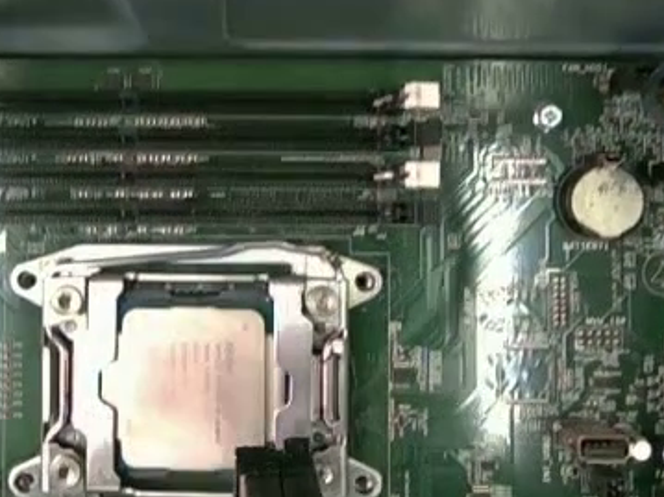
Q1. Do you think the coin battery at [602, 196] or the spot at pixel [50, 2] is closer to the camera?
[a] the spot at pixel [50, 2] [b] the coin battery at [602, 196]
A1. a

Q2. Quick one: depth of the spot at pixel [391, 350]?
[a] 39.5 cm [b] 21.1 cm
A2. b

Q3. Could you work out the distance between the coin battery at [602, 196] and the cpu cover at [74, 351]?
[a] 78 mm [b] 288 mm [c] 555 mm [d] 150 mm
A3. d

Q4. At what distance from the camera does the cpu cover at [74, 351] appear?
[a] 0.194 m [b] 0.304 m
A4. a

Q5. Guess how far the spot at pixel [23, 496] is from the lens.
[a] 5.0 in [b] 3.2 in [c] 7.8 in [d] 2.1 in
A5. c

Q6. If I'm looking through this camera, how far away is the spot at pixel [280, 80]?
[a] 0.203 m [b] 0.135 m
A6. a

